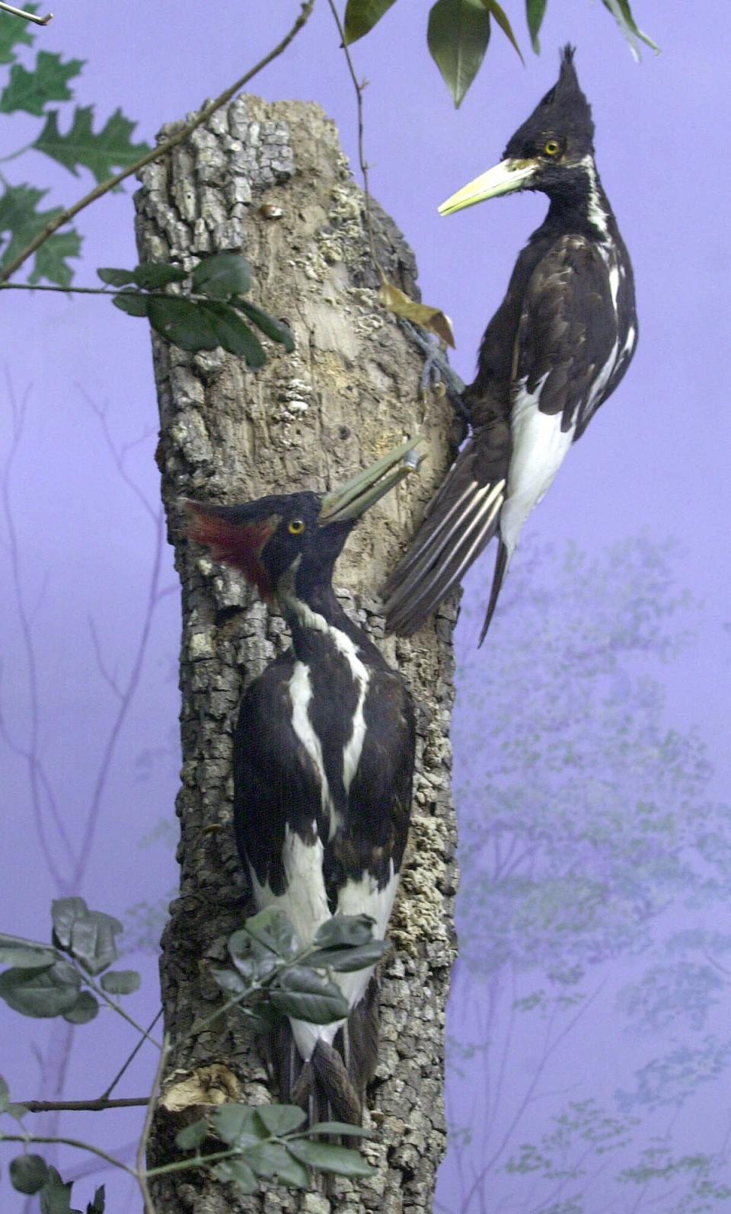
> Quick one: depth of the thin twig @ <81, 1105> (feet)? No need to be exact. Number only.
5
